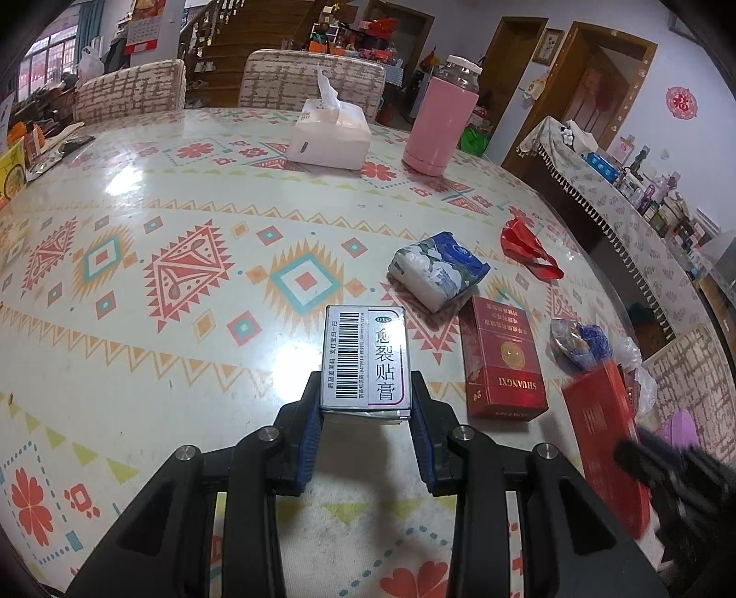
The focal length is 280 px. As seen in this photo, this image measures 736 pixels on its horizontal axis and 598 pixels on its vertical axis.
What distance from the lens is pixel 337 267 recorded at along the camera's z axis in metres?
0.216

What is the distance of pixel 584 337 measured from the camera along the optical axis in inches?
8.18

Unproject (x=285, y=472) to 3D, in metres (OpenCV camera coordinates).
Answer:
(-0.022, 0.046, 0.066)

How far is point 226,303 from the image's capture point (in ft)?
0.560

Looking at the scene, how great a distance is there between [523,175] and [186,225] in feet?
5.985

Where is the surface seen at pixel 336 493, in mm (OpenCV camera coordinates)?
(-15, 95, 120)

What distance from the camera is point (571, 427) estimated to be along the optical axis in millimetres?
177

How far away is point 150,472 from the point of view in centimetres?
9.5

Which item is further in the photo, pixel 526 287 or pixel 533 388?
pixel 526 287

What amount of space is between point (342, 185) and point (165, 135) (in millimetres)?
331

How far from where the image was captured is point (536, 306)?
0.258 meters

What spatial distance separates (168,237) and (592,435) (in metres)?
0.349

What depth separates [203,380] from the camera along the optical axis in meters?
0.136

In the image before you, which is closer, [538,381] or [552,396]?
[538,381]

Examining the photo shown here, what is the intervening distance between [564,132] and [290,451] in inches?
73.89

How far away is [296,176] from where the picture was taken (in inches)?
11.26

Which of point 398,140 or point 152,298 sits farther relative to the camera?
point 398,140

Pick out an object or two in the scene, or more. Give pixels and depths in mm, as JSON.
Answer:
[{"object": "barcode", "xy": [348, 356], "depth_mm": 109}, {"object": "patterned table", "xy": [137, 322], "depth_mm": 141}]
